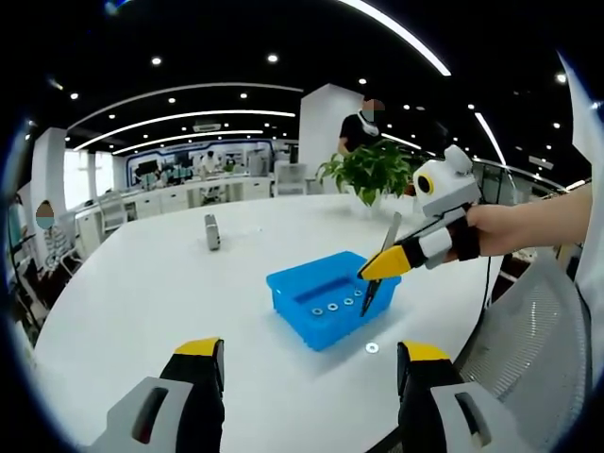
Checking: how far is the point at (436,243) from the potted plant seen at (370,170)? 0.550 meters
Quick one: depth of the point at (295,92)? 3.047 meters
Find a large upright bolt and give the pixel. not in view
